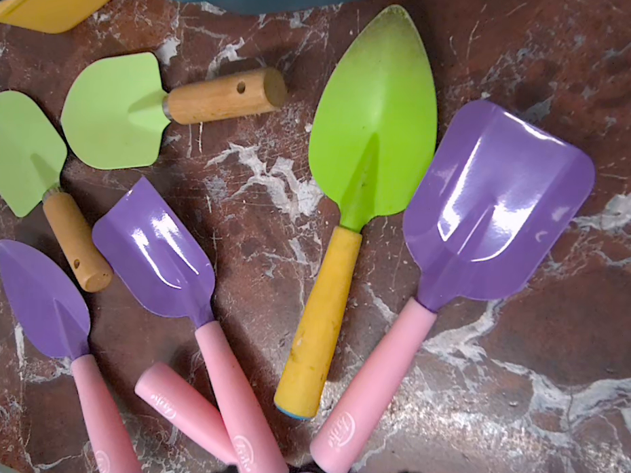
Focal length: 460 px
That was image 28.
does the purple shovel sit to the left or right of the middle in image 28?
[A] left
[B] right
[A] left
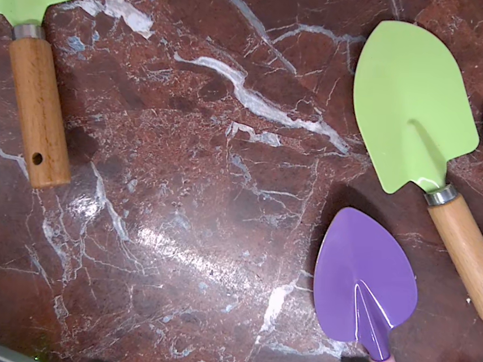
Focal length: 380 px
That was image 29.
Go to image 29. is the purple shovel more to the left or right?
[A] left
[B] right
[B] right
